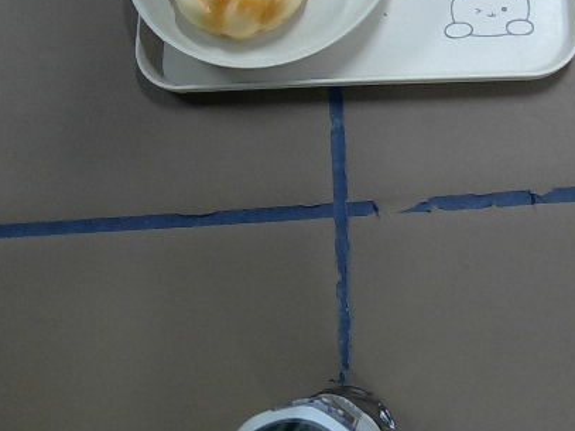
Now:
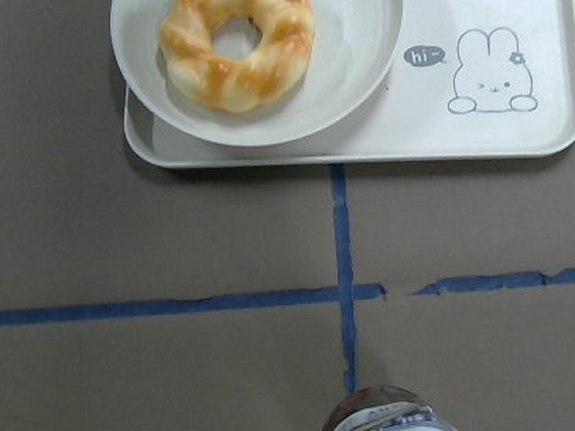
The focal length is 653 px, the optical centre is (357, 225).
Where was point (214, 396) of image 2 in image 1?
[214, 303]
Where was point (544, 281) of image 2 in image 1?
[533, 200]
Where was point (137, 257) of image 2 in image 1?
[147, 176]
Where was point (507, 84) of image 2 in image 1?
[505, 8]
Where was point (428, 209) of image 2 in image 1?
[422, 131]
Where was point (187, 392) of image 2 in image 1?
[190, 299]
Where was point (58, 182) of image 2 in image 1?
[76, 107]
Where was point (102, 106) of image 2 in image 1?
[117, 36]
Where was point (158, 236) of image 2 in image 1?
[166, 156]
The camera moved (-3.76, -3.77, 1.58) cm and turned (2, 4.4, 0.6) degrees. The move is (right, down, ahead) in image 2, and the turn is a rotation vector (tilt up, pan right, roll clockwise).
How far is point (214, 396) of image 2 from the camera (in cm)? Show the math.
Same point in image 1: (214, 303)
Lens distortion: small
Corrected for the turn = (214, 303) rotated by (-2, -4.4, -0.6) degrees = (161, 330)
Parallax in y = 330 - 396 = -66 px
Pixels from centre = 330 - 225 = 105 px
Depth = (focal length * move down - pixels from centre * move ahead) / parallax = (653 * (-3.77) - 105 * 1.58) / (-66) = (-2461.81 - 165.9) / (-66) = -2627.71 / (-66) = 39.8 cm
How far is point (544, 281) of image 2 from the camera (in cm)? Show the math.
Same point in image 1: (533, 200)
Lens distortion: small
Corrected for the turn = (533, 200) rotated by (-2, -4.4, -0.6) degrees = (480, 222)
Parallax in x = 480 - 544 = -64 px
Pixels from centre = 480 - 357 = 123 px
Depth = (focal length * move right - pixels from centre * move ahead) / parallax = (653 * (-3.76) - 123 * 1.58) / (-64) = (-2455.28 - 194.34) / (-64) = -2649.62 / (-64) = 41.4 cm
